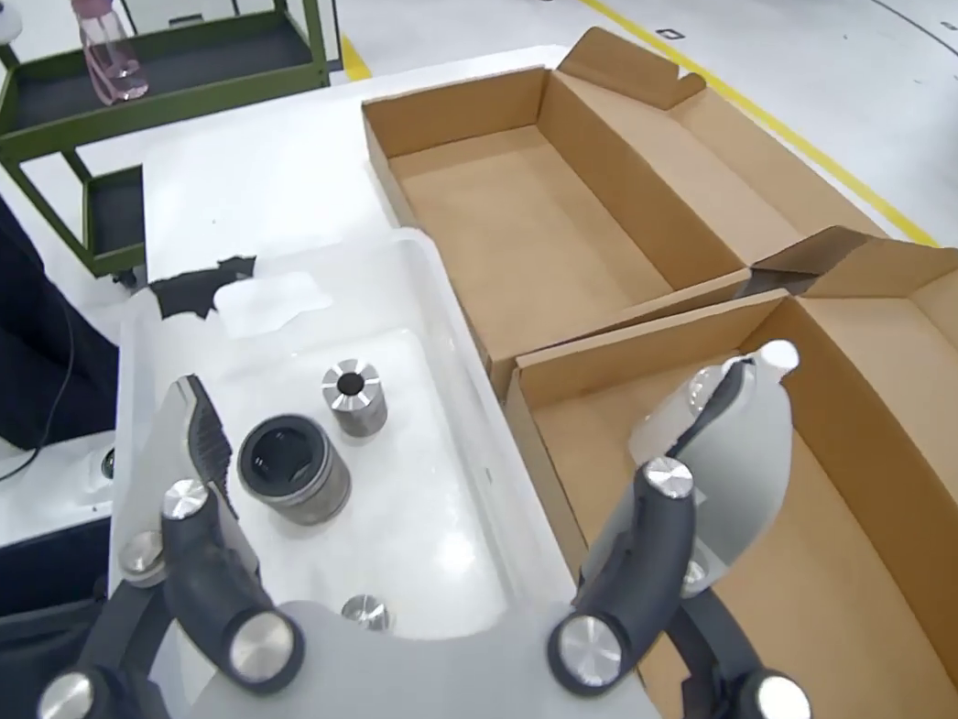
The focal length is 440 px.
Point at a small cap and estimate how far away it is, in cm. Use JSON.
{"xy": [365, 609], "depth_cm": 25.0}
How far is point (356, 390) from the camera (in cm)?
29.8
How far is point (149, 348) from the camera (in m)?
0.272
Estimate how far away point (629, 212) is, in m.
0.407
